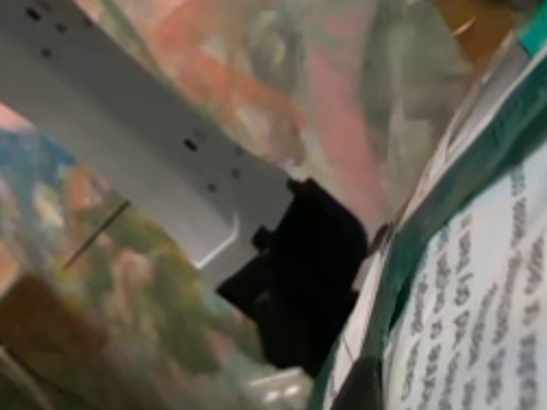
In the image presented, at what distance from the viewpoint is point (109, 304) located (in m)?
1.599

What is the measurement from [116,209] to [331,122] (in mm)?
509

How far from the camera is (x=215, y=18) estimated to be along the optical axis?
1054 millimetres

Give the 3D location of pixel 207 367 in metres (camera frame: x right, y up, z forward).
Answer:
(-0.135, -0.352, 1.610)

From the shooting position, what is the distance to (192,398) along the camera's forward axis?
66.82 inches

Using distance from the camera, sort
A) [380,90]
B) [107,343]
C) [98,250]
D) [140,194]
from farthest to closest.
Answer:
[107,343] → [98,250] → [380,90] → [140,194]

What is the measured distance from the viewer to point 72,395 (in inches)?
66.83

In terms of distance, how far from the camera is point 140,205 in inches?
16.04

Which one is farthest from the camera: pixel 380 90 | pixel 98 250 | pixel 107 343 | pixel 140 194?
pixel 107 343

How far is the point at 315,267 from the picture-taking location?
428 millimetres

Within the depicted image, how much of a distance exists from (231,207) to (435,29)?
2.035ft

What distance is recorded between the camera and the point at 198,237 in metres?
0.409

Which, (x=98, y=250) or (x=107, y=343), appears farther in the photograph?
(x=107, y=343)

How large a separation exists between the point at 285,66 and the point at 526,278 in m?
1.008

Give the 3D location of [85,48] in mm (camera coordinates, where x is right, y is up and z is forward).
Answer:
(-97, 83, 389)

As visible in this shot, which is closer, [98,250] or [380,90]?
[380,90]

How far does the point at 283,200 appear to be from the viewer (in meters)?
0.429

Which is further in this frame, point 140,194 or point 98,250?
point 98,250

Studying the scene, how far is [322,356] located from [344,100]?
2.207ft

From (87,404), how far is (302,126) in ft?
3.203

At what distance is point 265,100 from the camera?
111.3 cm

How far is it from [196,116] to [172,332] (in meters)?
1.217

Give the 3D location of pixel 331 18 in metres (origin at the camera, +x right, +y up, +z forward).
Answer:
(0.082, 0.263, 0.978)
